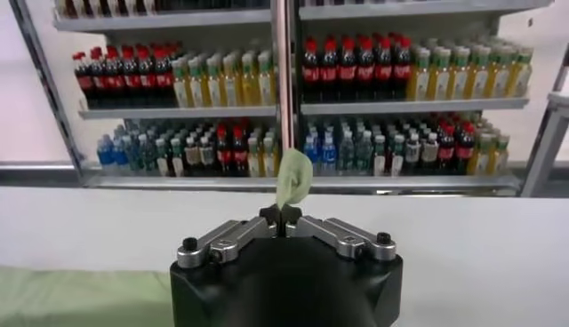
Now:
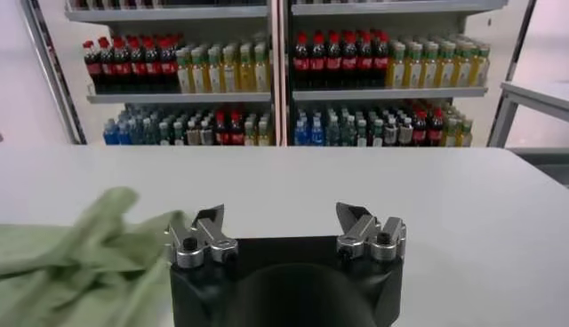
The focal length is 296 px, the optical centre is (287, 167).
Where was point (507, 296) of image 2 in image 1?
out of view
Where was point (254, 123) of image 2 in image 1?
[259, 139]
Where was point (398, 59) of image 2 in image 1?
[422, 66]
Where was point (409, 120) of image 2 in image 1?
[434, 136]
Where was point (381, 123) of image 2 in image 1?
[402, 139]
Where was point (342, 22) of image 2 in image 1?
[357, 26]
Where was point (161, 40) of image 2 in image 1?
[158, 49]
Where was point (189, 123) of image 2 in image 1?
[188, 140]
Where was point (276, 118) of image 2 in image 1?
[283, 134]
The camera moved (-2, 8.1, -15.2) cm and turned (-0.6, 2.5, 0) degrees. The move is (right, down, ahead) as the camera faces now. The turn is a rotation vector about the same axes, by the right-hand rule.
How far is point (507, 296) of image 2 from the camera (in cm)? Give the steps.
Same point in image 1: out of view, so can't triangulate
Depth by eye ≈ 28.2 cm
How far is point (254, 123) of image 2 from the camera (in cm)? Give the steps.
Same point in image 1: (259, 139)
Lens distortion: small
Corrected for the turn = (259, 139) rotated by (0.6, -2.5, 0) degrees = (246, 136)
Disparity in y = 136 - 123 = 13 px
Pixels from centre = 136 - 167 = -31 px
Depth = (focal length * move down - pixels from centre * move ahead) / disparity = (296 * 8.1 - (-31) * (-15.2)) / 13 = (2397.6 - 471.2) / 13 = 1926.4 / 13 = 148.2 cm
